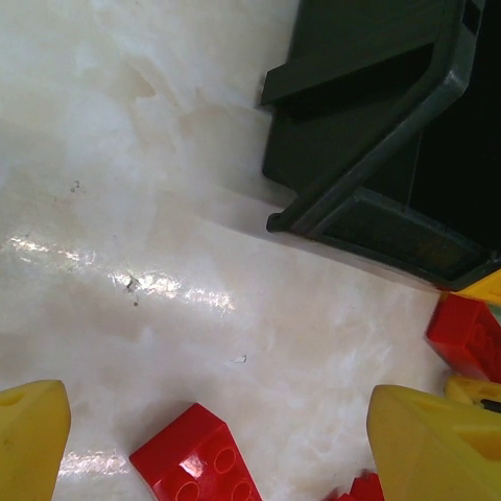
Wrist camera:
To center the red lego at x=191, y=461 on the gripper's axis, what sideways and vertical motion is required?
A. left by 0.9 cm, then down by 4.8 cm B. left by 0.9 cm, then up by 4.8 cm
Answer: A
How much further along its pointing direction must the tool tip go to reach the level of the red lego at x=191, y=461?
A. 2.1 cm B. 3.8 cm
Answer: A
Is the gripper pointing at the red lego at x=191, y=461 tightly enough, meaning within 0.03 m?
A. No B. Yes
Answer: A
